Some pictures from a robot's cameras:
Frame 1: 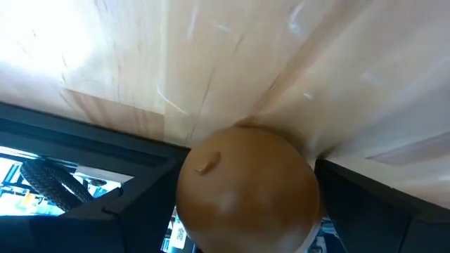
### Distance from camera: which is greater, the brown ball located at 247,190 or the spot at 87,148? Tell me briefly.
Looks like the spot at 87,148.

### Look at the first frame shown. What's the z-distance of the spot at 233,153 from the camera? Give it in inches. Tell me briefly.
It's roughly 3.1 inches from the lens.

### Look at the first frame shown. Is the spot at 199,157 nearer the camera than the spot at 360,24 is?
no

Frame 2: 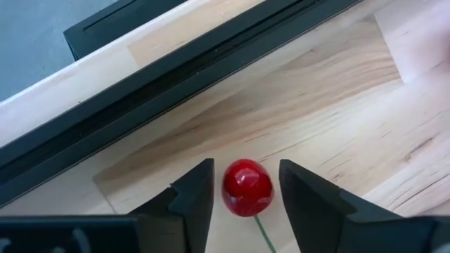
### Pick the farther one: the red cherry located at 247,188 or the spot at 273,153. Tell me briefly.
The spot at 273,153 is the more distant one.

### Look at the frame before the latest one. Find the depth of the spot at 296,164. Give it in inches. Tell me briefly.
The depth is 3.2 inches.

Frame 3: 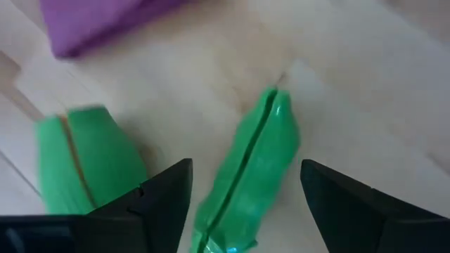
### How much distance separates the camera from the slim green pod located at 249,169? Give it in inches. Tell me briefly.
The depth is 4.4 inches.

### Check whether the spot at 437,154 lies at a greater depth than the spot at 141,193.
yes

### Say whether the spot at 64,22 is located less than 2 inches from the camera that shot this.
no

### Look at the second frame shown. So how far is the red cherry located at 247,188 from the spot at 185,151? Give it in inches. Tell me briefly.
roughly 1.6 inches

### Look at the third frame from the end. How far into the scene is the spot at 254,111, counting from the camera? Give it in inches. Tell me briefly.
Depth: 3.1 inches.

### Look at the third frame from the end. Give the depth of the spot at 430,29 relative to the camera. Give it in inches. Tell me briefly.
The camera is 1.6 inches from the spot at 430,29.

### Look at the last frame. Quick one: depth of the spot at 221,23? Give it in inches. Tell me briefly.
Close to 5.5 inches.

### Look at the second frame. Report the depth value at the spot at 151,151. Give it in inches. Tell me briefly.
4.7 inches.

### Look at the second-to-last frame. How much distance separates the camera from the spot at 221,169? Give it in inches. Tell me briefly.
About 4.9 inches.

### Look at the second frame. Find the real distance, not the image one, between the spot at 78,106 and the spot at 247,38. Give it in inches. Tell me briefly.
They're about 3.2 inches apart.

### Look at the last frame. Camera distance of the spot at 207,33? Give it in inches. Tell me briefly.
Around 5.6 inches.

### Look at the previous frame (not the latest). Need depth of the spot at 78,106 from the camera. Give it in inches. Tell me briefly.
Looks like 3.9 inches.

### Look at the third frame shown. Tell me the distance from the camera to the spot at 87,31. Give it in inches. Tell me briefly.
Depth: 5.6 inches.

